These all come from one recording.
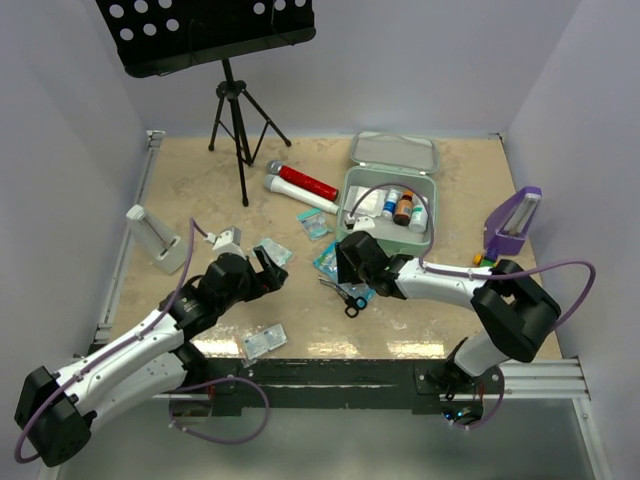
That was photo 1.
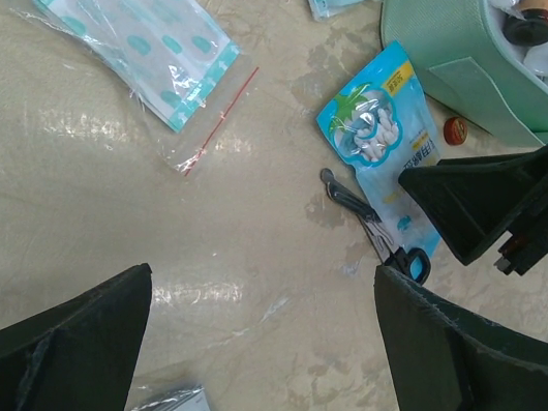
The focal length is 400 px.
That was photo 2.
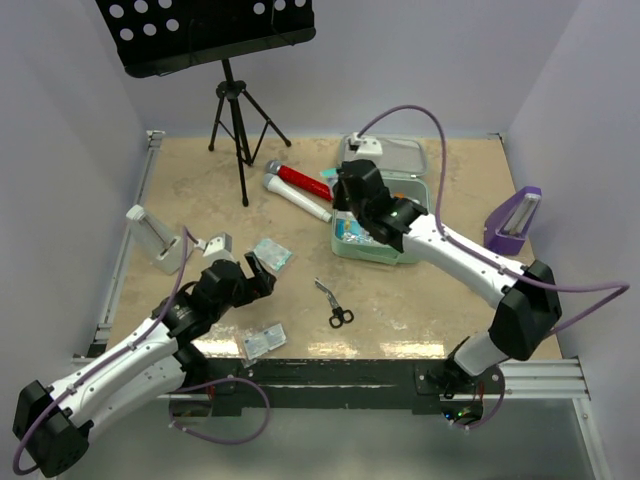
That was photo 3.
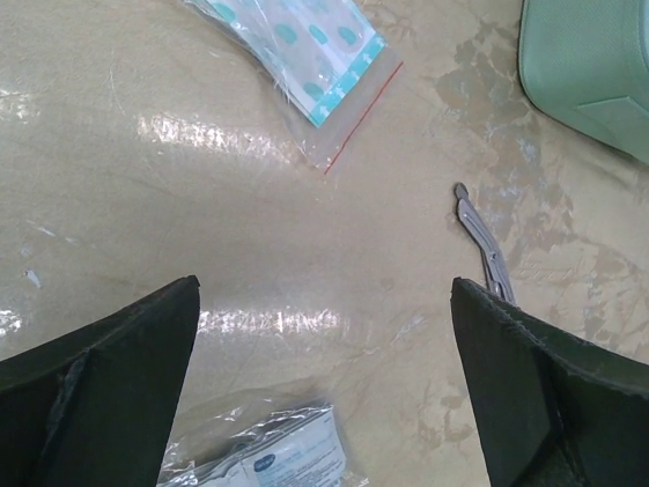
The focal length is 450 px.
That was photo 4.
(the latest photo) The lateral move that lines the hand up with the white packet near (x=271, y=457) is 2.9 cm to the left.
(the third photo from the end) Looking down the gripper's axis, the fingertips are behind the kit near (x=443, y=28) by 19.0 cm.
